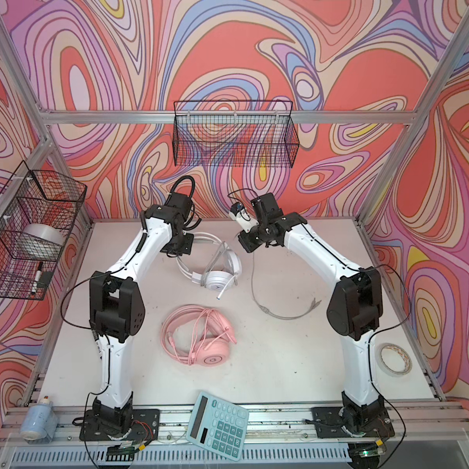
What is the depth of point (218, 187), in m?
1.171
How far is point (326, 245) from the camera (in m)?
0.626
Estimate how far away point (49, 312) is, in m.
0.975
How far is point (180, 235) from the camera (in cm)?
77.8
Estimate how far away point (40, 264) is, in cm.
76.4
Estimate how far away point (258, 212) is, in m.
0.783
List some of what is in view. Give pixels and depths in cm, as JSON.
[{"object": "pink headphones", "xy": [218, 336], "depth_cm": 77.3}, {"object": "grey tape roll", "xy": [36, 240], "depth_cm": 71.4}]
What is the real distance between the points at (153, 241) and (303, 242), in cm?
33.3
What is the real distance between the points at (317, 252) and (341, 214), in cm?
78.4
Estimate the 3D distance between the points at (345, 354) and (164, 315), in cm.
54.9
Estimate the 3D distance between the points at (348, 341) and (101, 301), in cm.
50.4
